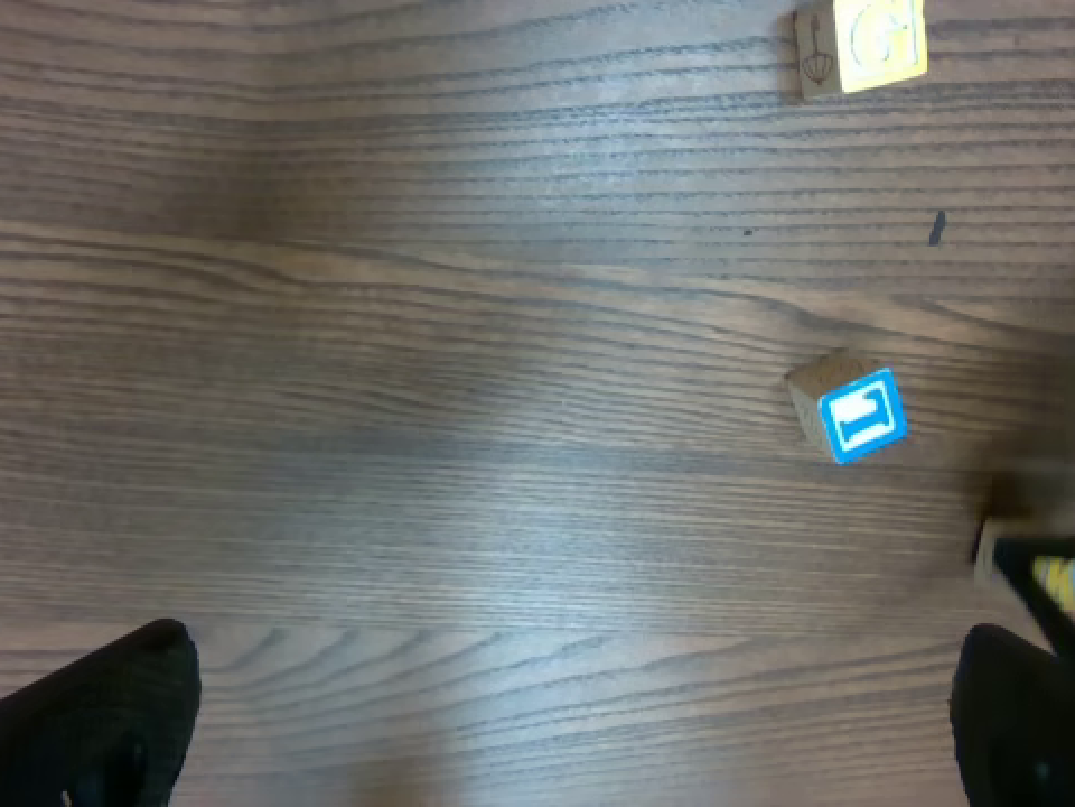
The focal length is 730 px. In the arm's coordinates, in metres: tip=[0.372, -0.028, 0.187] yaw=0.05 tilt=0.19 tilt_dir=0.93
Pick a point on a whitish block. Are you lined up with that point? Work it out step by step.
Whitish block: at (863, 48)
Where the gripper would land: (500, 338)
Gap right in the picture ~ 0.117 m
Gap up in the picture ~ 0.100 m
Picture right, in the arm's axes = (cos(yaw), sin(yaw)) = (cos(0.05), sin(0.05)) = (0.999, 0.050)
Picture up, in the arm's axes = (-sin(yaw), cos(yaw)) = (-0.050, 0.999)
Move = gap right * picture right + gap up * picture up = 0.117 * (0.999, 0.050) + 0.100 * (-0.050, 0.999) = (0.112, 0.106) m
Goal = tip + move = (0.372, -0.028) + (0.112, 0.106) = (0.484, 0.078) m
Distance to move = sqrt(0.112**2 + 0.106**2) = 0.154 m
Lined up (within 0.02 m)? 0.154 >= 0.02, so no
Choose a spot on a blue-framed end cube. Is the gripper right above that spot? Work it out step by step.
Blue-framed end cube: at (863, 413)
Where the gripper would land: (500, 338)
Gap right in the picture ~ 0.135 m
Gap up in the picture ~ -0.025 m
Picture right, in the arm's axes = (cos(yaw), sin(yaw)) = (cos(0.05), sin(0.05)) = (0.999, 0.050)
Picture up, in the arm's axes = (-sin(yaw), cos(yaw)) = (-0.050, 0.999)
Move = gap right * picture right + gap up * picture up = 0.135 * (0.999, 0.050) + (-0.025) * (-0.050, 0.999) = (0.136, -0.018) m
Goal = tip + move = (0.372, -0.028) + (0.136, -0.018) = (0.508, -0.046) m
Distance to move = sqrt(0.136**2 + (-0.018)**2) = 0.137 m
Lined up (within 0.02 m)? 0.137 >= 0.02, so no
